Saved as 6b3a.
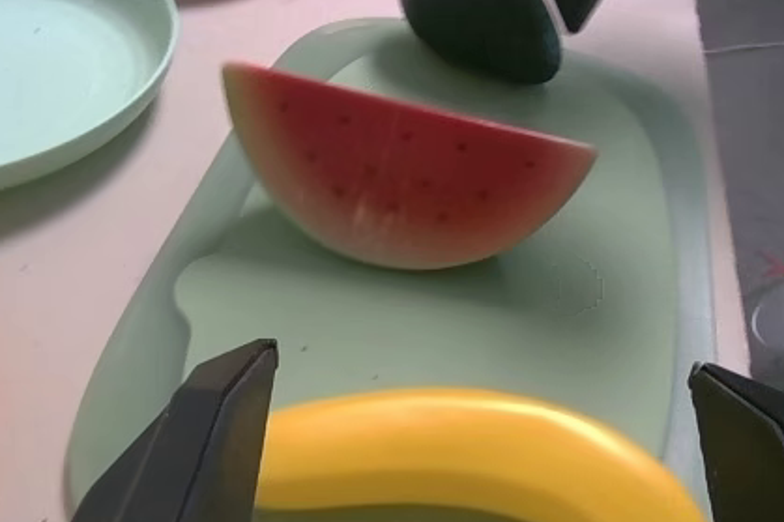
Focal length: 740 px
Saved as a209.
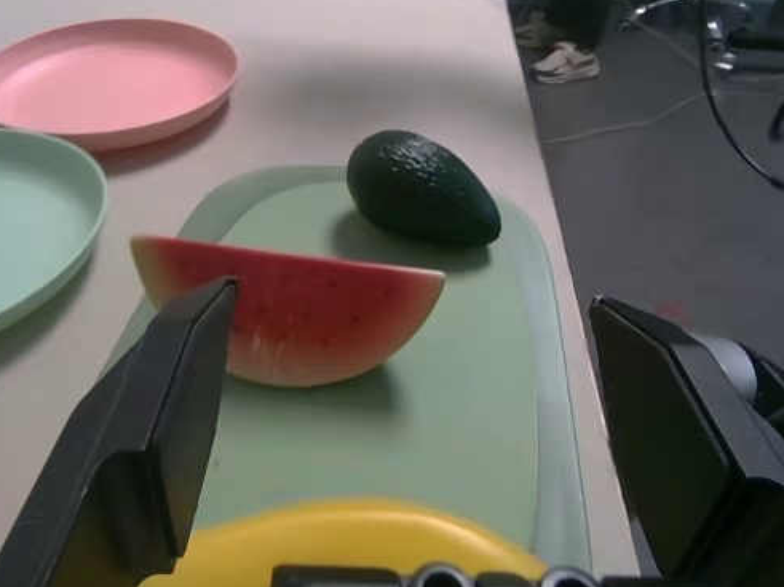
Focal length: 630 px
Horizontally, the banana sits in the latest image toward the left.
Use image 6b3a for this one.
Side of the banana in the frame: right.
